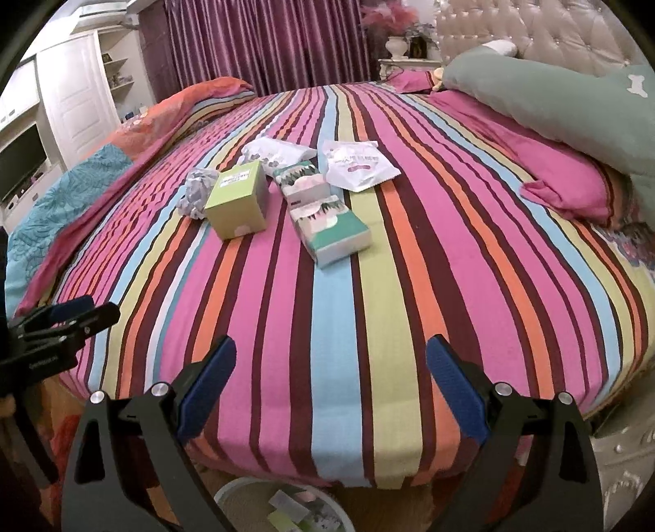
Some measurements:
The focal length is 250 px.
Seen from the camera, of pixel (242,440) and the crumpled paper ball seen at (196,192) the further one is the crumpled paper ball seen at (196,192).
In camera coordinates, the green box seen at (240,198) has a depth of 23 centimetres.
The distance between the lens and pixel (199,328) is 19 centimetres.
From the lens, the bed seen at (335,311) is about 18 centimetres away.
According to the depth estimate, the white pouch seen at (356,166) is 28 centimetres from the camera.
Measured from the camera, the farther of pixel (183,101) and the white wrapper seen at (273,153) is pixel (183,101).
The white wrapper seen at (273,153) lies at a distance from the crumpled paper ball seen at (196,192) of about 13 centimetres.
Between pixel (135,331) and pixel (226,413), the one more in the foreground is pixel (226,413).
